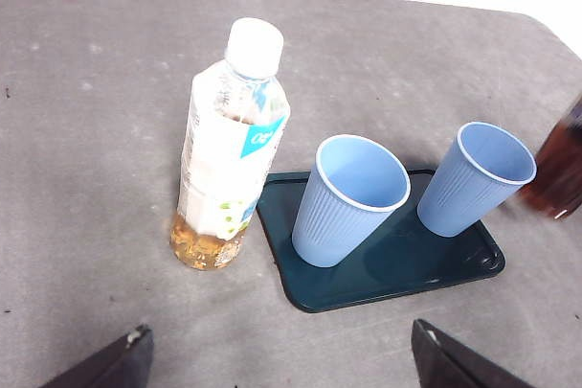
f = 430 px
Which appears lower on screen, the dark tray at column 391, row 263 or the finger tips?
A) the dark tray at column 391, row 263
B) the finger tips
B) the finger tips
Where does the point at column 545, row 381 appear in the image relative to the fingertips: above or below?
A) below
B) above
A) below
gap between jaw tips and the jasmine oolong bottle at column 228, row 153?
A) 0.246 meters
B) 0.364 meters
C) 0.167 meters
C) 0.167 meters
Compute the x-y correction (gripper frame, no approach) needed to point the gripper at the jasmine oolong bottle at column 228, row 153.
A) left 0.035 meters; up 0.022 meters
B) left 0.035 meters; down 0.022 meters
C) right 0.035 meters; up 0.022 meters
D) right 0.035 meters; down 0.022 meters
A) left 0.035 meters; up 0.022 meters
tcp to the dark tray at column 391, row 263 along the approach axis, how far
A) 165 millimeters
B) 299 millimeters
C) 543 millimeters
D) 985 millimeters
B) 299 millimeters
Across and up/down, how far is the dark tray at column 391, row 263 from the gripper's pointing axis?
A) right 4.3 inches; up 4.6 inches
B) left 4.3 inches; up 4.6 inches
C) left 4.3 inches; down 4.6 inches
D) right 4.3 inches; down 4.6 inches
D) right 4.3 inches; down 4.6 inches
